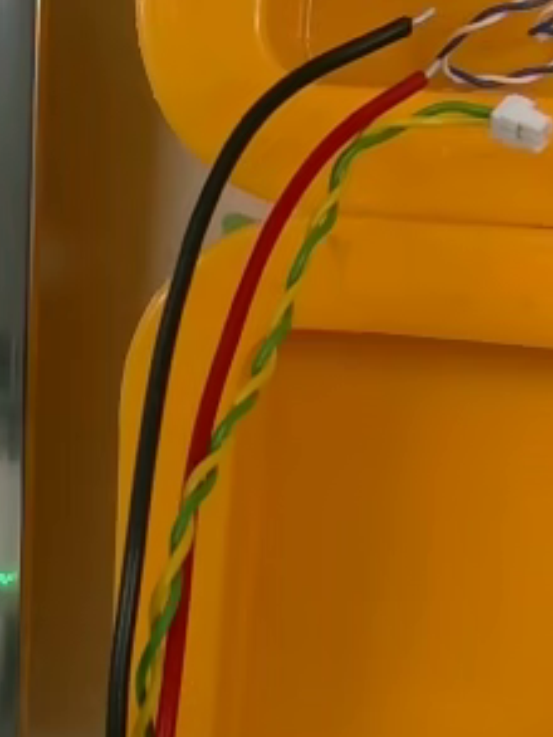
I'd like the distance from the camera to the spot at pixel (335, 396). (Unit: inches) Round it. -> 8 inches
What's the camera depth reading for the spot at pixel (335, 547) (inches)? Round it. -> 8 inches
Determine the additional camera distance of the spot at pixel (471, 3) over the spot at pixel (192, 358). (Unit: inches) Round it. -> 2 inches
Checking: how far is the spot at pixel (142, 250) from my camera right now (inches)? Round it. -> 8 inches
